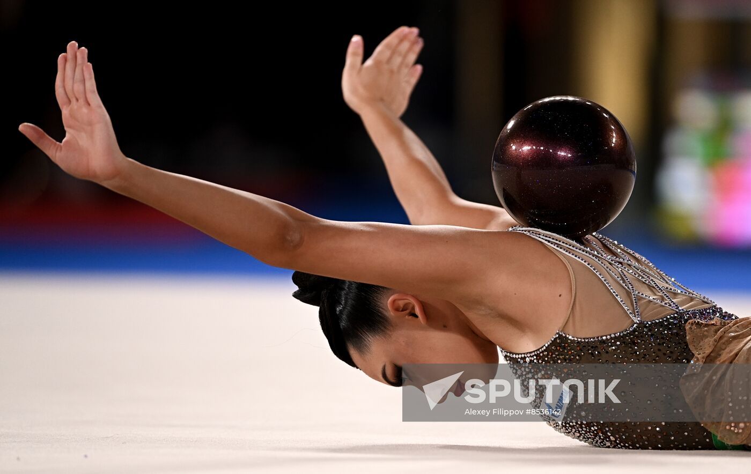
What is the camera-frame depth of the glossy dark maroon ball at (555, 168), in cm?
689.8
